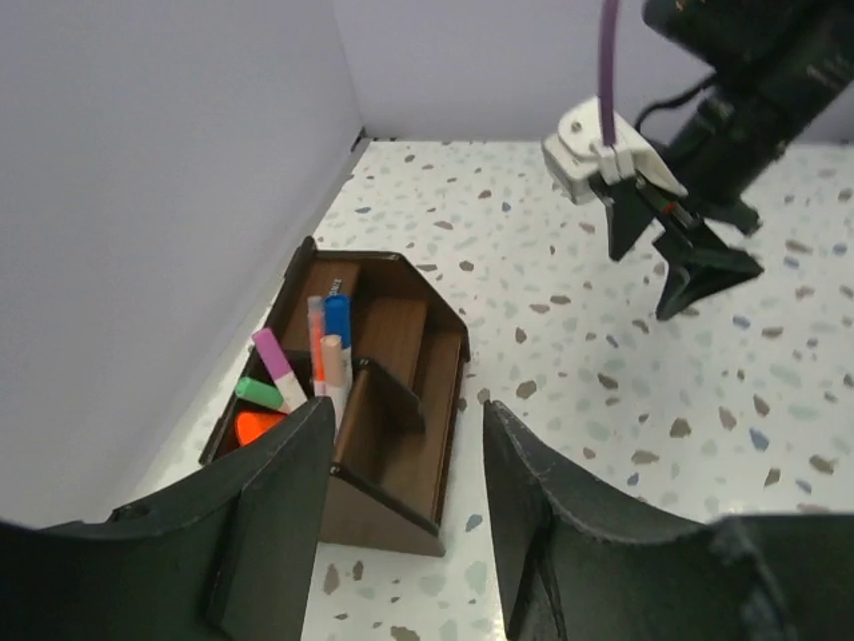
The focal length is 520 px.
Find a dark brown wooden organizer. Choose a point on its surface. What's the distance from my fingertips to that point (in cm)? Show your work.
Where the fingertips would meet: at (406, 411), depth ≈ 14.8 cm
Dark brown wooden organizer: at (410, 339), depth ≈ 40.1 cm
Ahead = object depth - fingertip depth = 40.1 - 14.8 = 25.3 cm
Right of the fingertips ≈ -1.1 cm
Down from the fingertips ≈ -1.3 cm
Total distance = √(ahead² + right² + down²) = √(25.3² + (-1.1)² + (-1.3)²) = 25.4 cm
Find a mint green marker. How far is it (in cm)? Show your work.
Position in the image: (250, 390)
Edge pixels: (237, 385), (285, 402)
Apparent size = √((285 - 237)² + (402 - 385)²) = 51 px
Real size ≈ 3.0 cm
Depth = focal length · real size / apparent size = 520 · 3.0 / 51 = 30.6 cm
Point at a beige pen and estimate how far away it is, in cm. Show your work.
Position in the image: (330, 346)
Edge pixels: (330, 335), (340, 428)
Apparent size = √((340 - 330)² + (428 - 335)²) = 94 px
Real size ≈ 5.8 cm
Depth = focal length · real size / apparent size = 520 · 5.8 / 94 = 32.1 cm
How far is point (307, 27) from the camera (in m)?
0.66
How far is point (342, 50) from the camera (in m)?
0.75
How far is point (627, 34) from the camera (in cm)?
64.0
